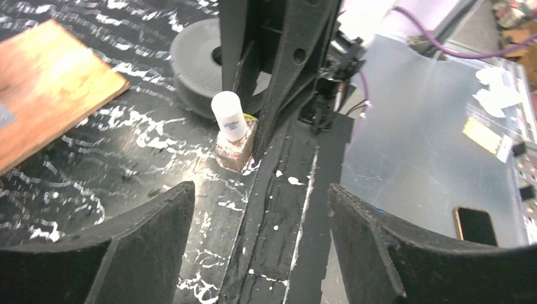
From the camera's view, which way would the grey perforated spool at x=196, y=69 have to be slid to move it toward the gripper, left or right?
[A] right
[B] left
Answer:
[A]
Of the statements the white cap at x=226, y=107 is nearer or the grey perforated spool is nearer, regarding closeness to the lens, which one holds?
[A] the grey perforated spool is nearer
[B] the white cap is nearer
Answer:
[B]
